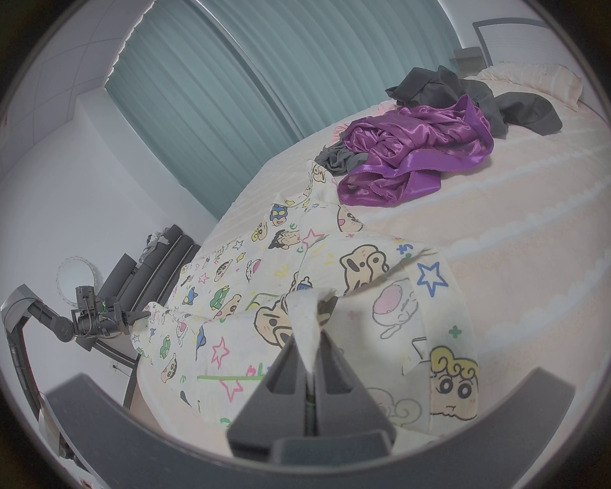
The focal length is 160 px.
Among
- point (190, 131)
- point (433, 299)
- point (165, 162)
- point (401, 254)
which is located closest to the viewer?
point (433, 299)

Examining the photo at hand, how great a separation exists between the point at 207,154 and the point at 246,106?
71.5 centimetres

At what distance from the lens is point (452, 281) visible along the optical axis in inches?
3.61

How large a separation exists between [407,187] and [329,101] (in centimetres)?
141.1

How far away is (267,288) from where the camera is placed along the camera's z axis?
19.1 cm

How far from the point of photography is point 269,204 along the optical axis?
41.4 cm

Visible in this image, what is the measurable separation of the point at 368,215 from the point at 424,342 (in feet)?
0.499

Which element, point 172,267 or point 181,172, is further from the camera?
point 181,172

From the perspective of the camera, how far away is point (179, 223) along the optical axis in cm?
170.8

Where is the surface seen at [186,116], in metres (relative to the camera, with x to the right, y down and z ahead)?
(-1.219, -1.317, 1.189)

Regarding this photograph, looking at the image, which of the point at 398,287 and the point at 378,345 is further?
the point at 398,287

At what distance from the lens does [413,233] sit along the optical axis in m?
0.144

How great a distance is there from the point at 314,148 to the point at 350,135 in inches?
15.28

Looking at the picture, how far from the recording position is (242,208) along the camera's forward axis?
56.8 cm

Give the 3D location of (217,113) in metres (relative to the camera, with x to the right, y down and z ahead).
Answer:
(-0.840, -1.259, 1.203)

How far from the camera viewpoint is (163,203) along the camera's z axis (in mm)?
1565

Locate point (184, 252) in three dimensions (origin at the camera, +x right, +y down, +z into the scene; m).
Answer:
(-1.429, 0.100, 1.681)

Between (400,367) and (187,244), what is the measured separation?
2.251 metres

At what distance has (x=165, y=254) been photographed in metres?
1.472

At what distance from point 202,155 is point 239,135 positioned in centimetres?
55.0

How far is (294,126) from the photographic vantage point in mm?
1247

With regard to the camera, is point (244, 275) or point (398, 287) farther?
point (244, 275)

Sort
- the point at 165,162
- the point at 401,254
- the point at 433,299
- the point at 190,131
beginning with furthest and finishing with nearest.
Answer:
the point at 165,162 → the point at 190,131 → the point at 401,254 → the point at 433,299
